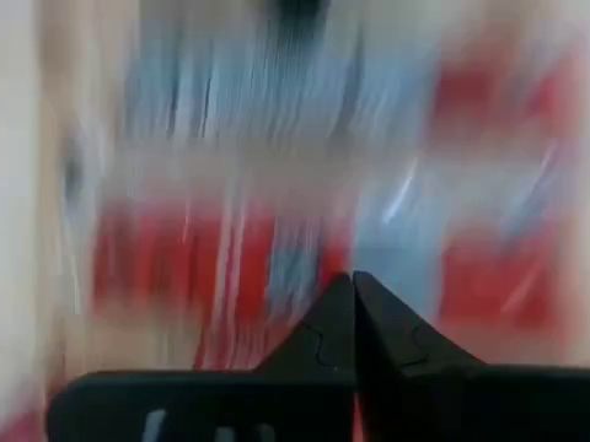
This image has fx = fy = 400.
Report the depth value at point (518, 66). 14.4 cm
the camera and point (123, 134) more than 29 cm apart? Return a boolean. False
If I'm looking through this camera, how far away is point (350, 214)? 13.3 cm
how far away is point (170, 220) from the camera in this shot 13.8 cm
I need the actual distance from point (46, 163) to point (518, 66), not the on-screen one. 17.7 cm
